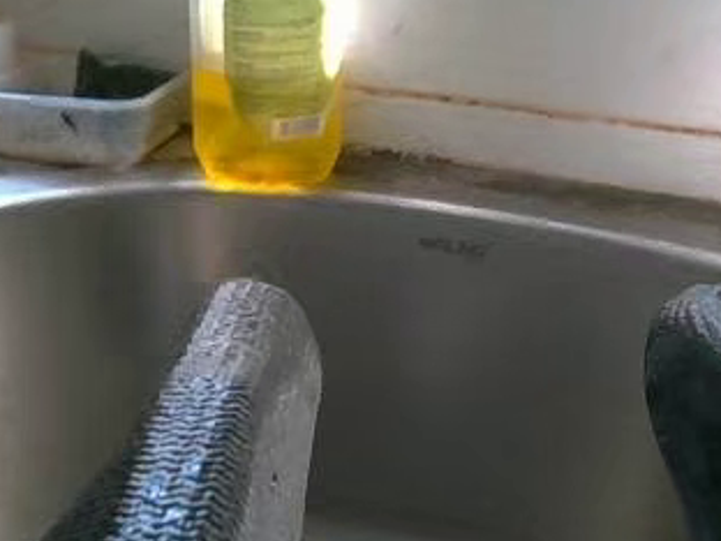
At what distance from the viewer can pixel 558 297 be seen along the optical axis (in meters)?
0.403

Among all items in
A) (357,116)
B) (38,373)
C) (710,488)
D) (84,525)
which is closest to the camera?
(84,525)

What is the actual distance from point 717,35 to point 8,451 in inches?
14.09

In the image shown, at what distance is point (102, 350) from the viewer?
42.5cm

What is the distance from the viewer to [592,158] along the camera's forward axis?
44.1 cm

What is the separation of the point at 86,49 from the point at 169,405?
1.514 feet

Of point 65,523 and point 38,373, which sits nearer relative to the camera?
point 65,523

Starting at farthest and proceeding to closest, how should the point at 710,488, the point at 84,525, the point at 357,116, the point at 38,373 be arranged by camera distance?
1. the point at 357,116
2. the point at 38,373
3. the point at 710,488
4. the point at 84,525

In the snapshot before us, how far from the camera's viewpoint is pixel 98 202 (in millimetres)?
418

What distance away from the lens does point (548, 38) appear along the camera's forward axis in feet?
1.403

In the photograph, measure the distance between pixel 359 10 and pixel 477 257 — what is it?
139mm

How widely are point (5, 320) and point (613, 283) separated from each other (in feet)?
0.840

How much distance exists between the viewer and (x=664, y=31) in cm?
41.0

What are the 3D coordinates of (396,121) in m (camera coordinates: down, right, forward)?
(-0.075, 0.019, 0.468)

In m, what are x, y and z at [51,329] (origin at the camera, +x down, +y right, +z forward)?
(0.025, -0.132, 0.412)

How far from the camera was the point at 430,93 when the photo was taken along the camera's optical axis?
456 millimetres

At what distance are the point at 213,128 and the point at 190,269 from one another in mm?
65

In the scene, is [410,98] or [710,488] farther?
[410,98]

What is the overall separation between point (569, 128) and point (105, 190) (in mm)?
215

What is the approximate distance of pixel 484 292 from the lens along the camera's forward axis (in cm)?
41.4

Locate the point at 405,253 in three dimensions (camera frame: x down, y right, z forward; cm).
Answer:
(-0.9, 2.1, 42.0)

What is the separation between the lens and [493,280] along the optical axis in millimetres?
411

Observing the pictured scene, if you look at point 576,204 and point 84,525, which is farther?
point 576,204
